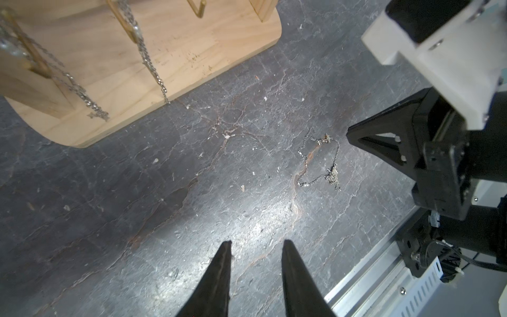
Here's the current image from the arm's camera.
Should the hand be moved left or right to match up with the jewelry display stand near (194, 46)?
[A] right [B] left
B

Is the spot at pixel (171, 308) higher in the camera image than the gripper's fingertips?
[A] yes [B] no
B

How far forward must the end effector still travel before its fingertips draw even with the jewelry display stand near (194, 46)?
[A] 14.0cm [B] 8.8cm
A

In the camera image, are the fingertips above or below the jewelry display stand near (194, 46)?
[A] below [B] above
A

